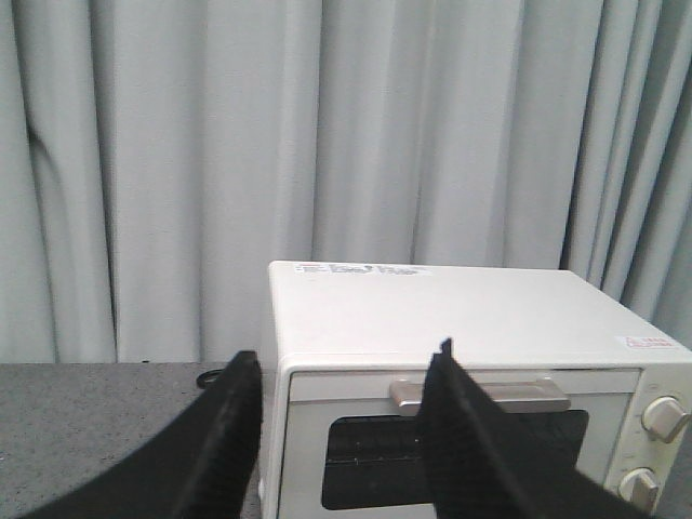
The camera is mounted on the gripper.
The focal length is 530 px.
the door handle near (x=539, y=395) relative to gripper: Right by 14 cm / down by 17 cm / forward by 23 cm.
